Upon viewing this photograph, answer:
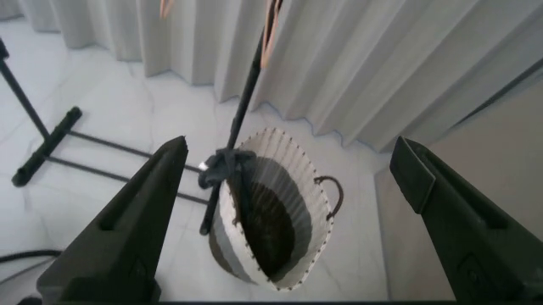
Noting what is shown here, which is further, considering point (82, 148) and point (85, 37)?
point (85, 37)

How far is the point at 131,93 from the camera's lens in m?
1.389

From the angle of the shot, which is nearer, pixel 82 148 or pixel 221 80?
pixel 82 148

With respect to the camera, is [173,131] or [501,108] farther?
[173,131]

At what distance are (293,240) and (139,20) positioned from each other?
1.184 metres

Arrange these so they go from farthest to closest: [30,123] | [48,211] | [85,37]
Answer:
[85,37], [30,123], [48,211]

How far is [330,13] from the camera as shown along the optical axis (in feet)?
3.617

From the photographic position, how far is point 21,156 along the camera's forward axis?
107.1cm

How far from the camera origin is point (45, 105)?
121.6cm

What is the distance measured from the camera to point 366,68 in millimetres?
1232

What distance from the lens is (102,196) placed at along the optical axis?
1.086 meters

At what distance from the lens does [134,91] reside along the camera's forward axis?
140.2 centimetres

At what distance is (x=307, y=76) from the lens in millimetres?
1331

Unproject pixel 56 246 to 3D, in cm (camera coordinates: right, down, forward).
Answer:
(-74.7, 32.9, 94.8)

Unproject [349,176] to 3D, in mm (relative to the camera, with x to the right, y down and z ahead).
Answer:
(436, 128, 1500)

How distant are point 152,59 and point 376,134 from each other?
1300 mm

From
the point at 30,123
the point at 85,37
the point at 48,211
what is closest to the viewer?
the point at 48,211

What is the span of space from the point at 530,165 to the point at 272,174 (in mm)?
884

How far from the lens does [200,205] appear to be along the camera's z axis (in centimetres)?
119.4

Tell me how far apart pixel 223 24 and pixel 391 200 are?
3.923 feet

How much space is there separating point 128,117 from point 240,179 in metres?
0.813

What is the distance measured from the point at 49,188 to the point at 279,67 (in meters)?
1.095

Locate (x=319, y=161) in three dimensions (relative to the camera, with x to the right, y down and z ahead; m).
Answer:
(0.268, 0.043, 1.478)
